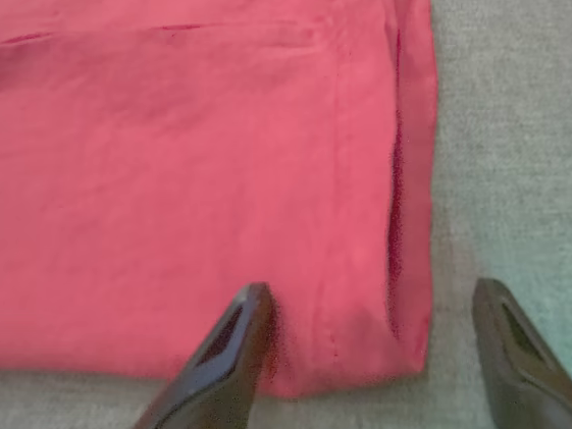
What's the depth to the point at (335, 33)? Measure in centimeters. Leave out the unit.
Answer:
14.0
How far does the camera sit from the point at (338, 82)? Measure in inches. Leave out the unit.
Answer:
5.1
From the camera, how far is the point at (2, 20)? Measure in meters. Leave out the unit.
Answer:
0.184
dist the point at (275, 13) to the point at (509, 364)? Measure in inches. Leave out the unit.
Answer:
4.8
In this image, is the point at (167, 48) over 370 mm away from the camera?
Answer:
no
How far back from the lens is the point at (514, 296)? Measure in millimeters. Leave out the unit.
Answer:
92
